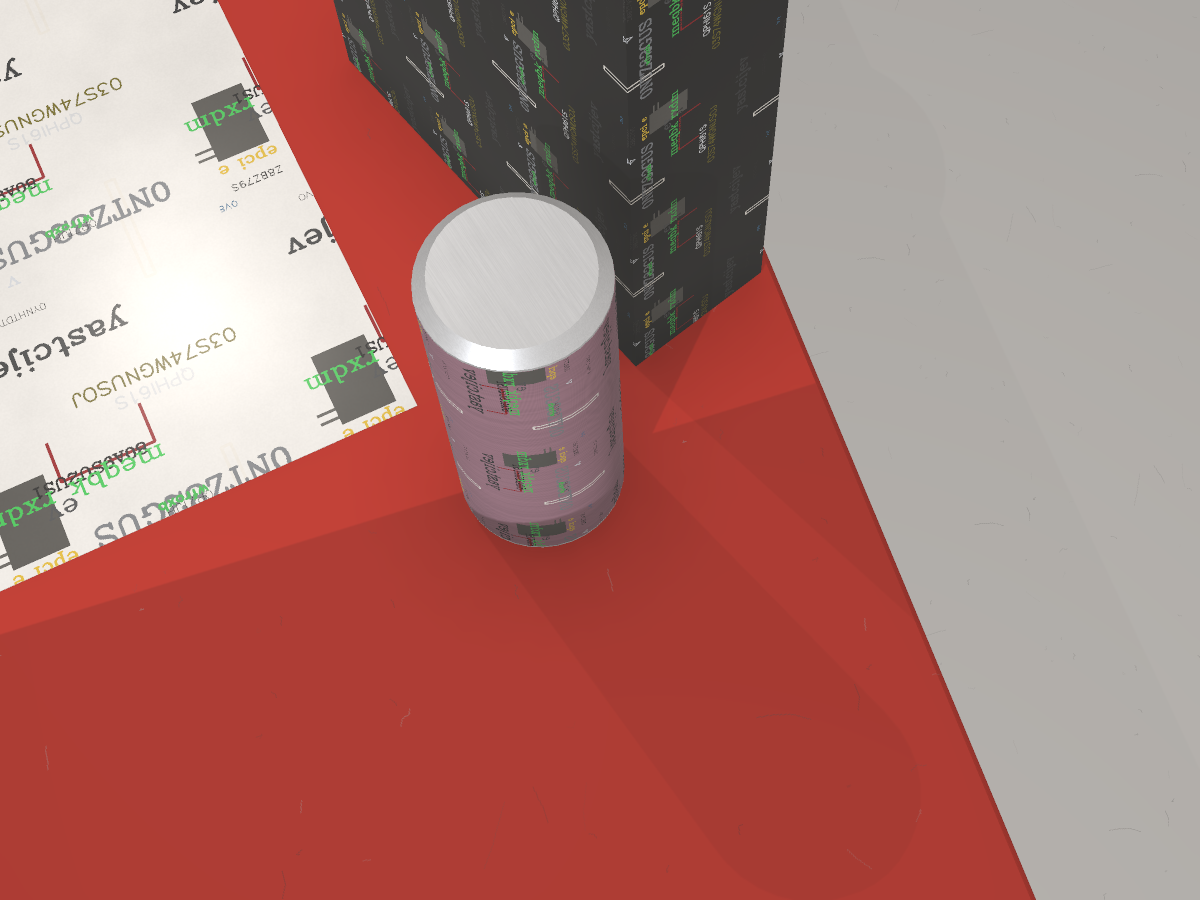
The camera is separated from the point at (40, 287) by 62 cm.
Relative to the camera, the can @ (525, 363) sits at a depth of 46 cm.
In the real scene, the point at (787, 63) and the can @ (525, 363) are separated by 129 cm, point to point.
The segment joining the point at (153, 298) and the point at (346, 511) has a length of 11 cm.
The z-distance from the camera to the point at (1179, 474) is 151 cm.
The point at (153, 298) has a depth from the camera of 62 cm.
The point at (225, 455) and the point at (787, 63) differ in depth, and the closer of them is the point at (225, 455).
